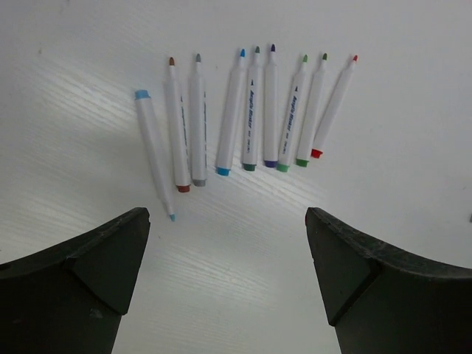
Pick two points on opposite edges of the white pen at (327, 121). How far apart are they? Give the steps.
Real span ≈ 10.4 cm
Endpoints: (314, 156), (350, 62)
Span in the image = √((350 − 314)² + (156 − 62)²) = 101 px
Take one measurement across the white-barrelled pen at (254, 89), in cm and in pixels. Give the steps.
Real span ≈ 11.1 cm
Endpoints: (249, 170), (257, 46)
Span in the image = √((257 − 249)² + (170 − 46)²) = 124 px
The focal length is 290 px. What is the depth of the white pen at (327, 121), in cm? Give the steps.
Distance from the camera = focal length × real span ÷ span in the image = 290 × 10.4 ÷ 101 = 29.9 cm
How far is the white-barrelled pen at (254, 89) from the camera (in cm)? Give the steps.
Distance from the camera = focal length × real span ÷ span in the image = 290 × 11.1 ÷ 124 = 26.0 cm
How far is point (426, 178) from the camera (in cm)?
35.6
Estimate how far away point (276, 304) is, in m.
0.309
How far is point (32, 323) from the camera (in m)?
0.067
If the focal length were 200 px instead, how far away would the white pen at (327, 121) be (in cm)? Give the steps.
Distance from the camera = focal length × real span ÷ span in the image = 200 × 10.4 ÷ 101 = 20.6 cm
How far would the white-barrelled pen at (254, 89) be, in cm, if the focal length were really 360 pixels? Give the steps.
Distance from the camera = focal length × real span ÷ span in the image = 360 × 11.1 ÷ 124 = 32.2 cm
